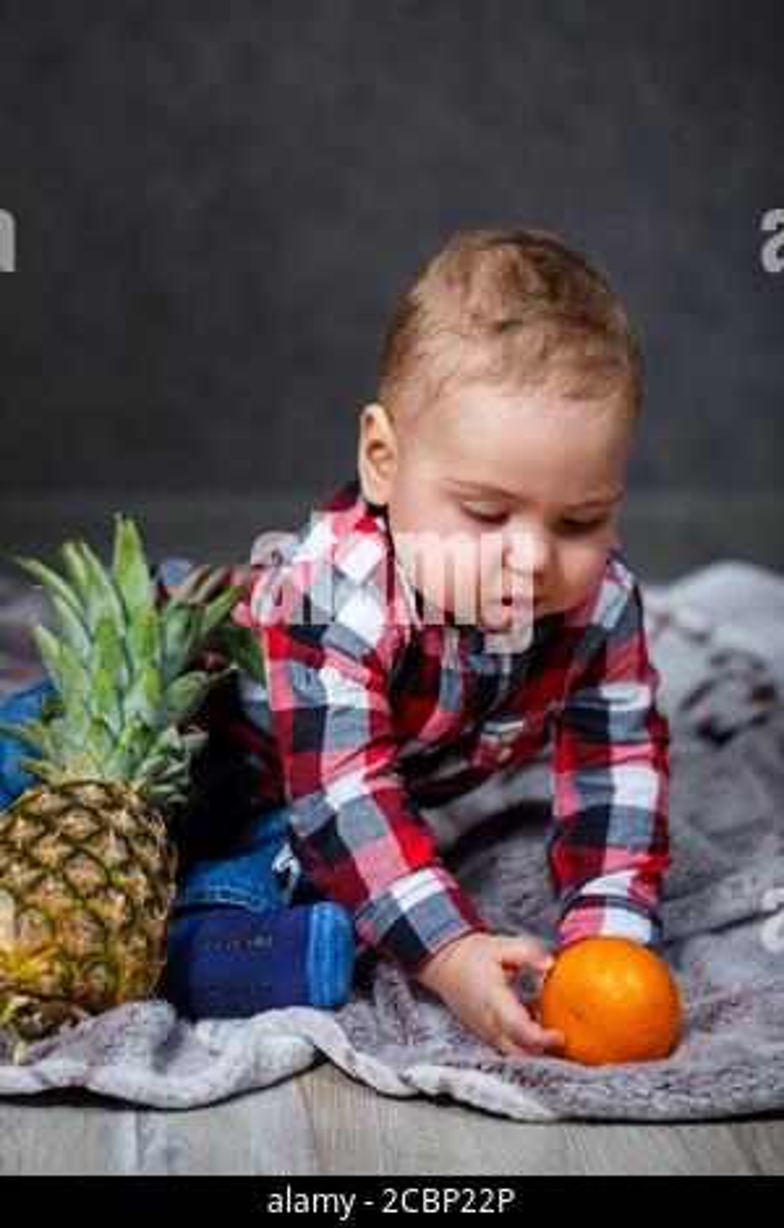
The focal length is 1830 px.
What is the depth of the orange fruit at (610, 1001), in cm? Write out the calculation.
Endpoints: (539, 1001), (681, 1001)
Actual size: about 10.9 cm
Size in the image = 681 - 539 = 142 px
Distance = focal length * actual size / size in the image = 1830 * 10.9 / 142 = 140.5 cm
